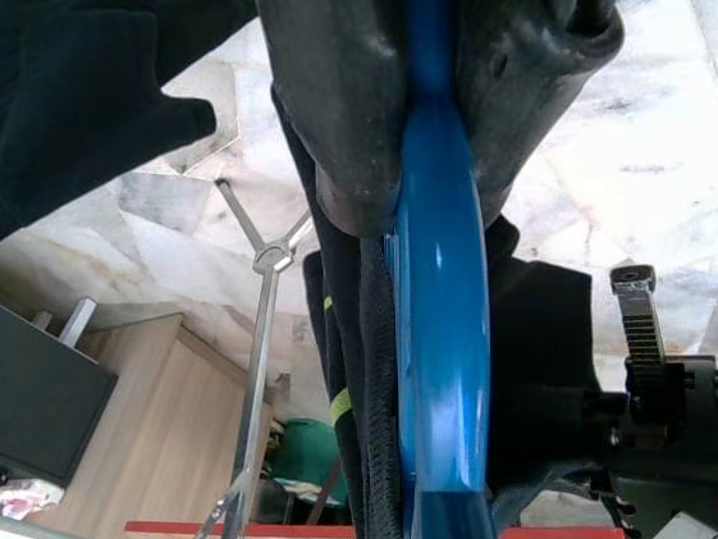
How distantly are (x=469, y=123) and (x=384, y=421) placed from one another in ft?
0.189

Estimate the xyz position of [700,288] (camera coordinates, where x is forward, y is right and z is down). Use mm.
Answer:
(1245, 880, 49)

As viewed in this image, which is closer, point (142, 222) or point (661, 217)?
point (661, 217)

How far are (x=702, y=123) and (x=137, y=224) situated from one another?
4.264 ft

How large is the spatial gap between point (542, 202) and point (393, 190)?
1.111 metres

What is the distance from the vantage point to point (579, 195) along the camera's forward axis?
106.3cm

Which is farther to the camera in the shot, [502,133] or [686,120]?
[686,120]

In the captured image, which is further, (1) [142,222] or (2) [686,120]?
(1) [142,222]

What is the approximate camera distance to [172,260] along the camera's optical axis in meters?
1.433

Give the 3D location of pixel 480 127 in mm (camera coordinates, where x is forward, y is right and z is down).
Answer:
(64, 16, -18)

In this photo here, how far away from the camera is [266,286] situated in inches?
35.02

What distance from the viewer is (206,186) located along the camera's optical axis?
1191 millimetres

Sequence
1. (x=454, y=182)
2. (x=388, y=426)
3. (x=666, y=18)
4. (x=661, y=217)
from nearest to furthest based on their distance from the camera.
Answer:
1. (x=454, y=182)
2. (x=388, y=426)
3. (x=666, y=18)
4. (x=661, y=217)

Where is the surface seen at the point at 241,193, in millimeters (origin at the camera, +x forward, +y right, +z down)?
(1200, -277, -179)

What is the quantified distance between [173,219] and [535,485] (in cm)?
126.3

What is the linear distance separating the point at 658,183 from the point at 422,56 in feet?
3.741

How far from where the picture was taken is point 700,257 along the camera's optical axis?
45.55 inches

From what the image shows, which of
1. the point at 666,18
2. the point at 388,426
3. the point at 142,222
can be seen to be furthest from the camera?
the point at 142,222

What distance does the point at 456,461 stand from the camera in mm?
60

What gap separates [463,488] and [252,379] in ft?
2.608

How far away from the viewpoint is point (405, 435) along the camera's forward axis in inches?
3.24

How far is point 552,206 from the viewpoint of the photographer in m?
1.099

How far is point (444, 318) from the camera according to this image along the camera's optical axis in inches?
2.30
